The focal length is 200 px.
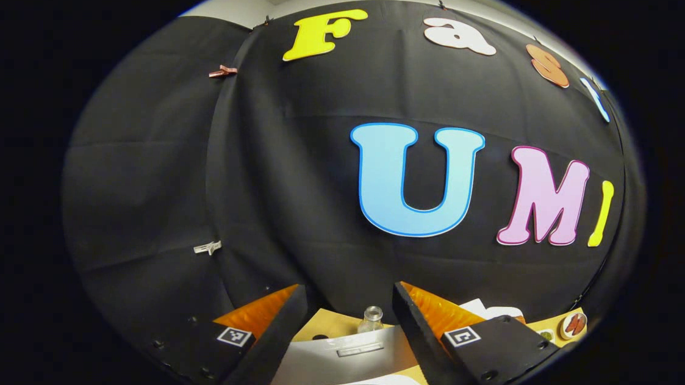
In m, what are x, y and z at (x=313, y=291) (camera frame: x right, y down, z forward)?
(-0.102, 0.381, 0.577)

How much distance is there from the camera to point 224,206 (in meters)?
0.60

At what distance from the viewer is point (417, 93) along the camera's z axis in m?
0.41

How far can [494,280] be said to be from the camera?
38.4cm

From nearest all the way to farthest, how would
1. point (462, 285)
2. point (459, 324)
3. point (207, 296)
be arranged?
point (459, 324), point (462, 285), point (207, 296)

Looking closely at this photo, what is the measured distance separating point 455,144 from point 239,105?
2.273 ft

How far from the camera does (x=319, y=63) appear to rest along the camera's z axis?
18.62 inches

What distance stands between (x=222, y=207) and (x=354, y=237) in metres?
0.47

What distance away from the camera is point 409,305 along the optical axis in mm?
102

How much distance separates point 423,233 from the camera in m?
0.45

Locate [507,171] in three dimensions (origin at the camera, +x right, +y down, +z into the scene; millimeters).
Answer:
(413, -69, 358)

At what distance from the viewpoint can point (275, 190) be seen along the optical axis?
0.56 meters

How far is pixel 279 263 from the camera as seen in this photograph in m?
0.61

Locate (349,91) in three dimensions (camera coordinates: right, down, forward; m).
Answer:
(0.017, -0.309, 0.463)

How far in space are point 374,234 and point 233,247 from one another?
20.62 inches

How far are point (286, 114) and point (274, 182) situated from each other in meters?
0.23

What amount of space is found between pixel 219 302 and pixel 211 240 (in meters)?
0.31

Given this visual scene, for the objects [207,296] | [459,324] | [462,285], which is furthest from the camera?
[207,296]

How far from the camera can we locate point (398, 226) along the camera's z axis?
46.7 cm

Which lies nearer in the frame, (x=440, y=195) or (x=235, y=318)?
(x=235, y=318)

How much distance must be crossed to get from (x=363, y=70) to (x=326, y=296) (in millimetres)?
791

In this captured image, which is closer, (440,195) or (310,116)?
(440,195)

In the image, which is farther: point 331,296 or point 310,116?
point 331,296
